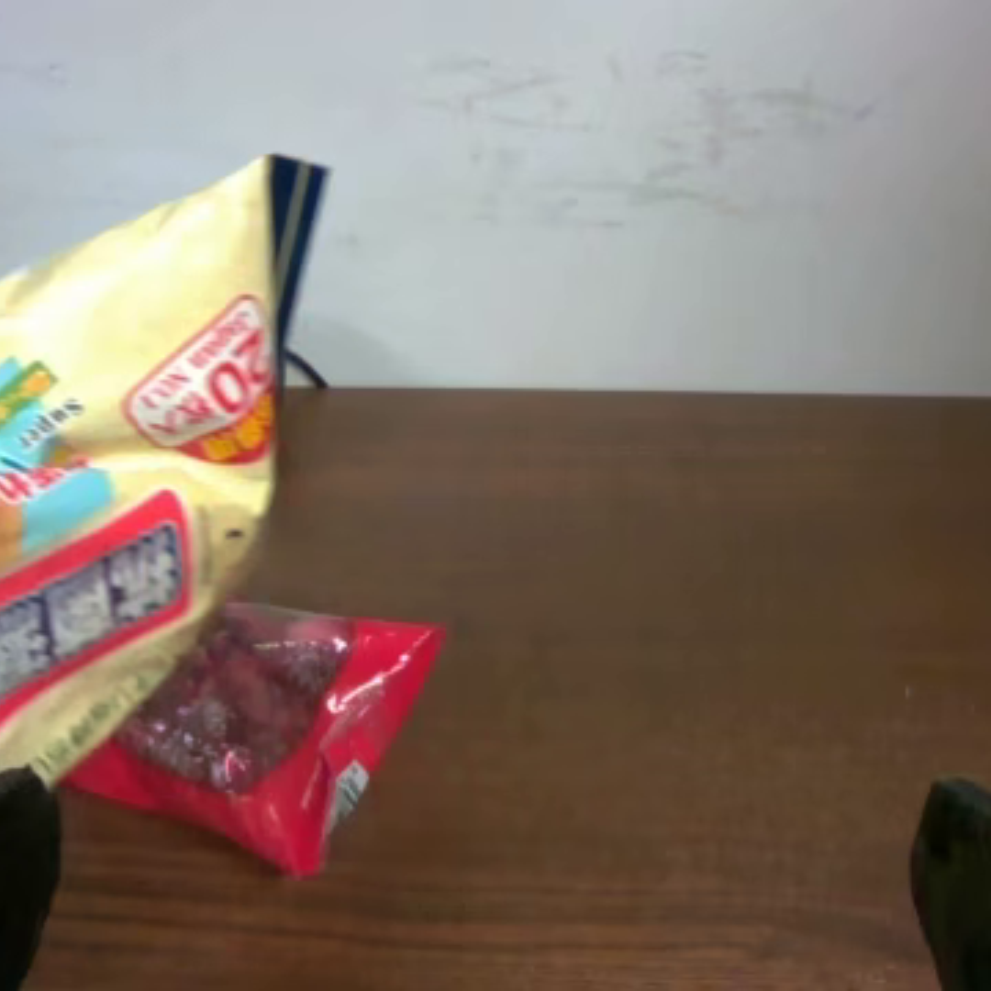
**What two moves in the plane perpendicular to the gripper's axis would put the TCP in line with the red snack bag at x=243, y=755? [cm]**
7.6 left, 12.1 down

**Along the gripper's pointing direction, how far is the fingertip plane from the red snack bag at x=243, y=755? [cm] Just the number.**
14.9

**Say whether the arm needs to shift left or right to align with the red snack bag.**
left

